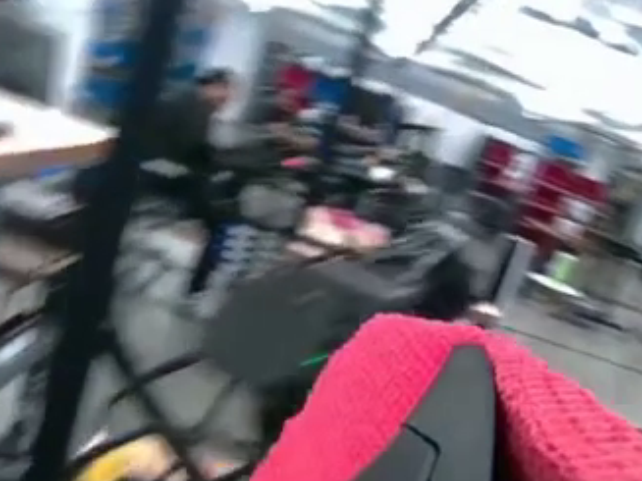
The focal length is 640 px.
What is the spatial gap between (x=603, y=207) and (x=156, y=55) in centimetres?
455.7

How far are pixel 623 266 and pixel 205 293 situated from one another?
3136 mm

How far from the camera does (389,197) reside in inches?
126.27

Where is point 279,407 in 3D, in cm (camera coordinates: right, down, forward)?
(-2.1, 9.1, 34.9)

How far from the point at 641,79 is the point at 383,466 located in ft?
16.88

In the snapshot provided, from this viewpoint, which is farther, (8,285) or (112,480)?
(8,285)

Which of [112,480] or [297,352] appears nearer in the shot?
[297,352]

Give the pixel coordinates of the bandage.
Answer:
(385,385)

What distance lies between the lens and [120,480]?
817 mm

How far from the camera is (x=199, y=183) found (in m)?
3.42

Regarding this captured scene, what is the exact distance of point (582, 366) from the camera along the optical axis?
13.900 ft

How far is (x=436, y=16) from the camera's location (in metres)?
4.60

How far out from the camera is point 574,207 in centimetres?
457.3

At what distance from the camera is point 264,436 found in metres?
0.38

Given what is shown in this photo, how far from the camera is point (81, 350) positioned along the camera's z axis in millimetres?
720

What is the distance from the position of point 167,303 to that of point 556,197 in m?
2.89

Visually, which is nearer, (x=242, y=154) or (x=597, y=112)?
(x=242, y=154)

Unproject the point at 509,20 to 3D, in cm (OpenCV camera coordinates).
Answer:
(139.0, -162.0, 454.8)
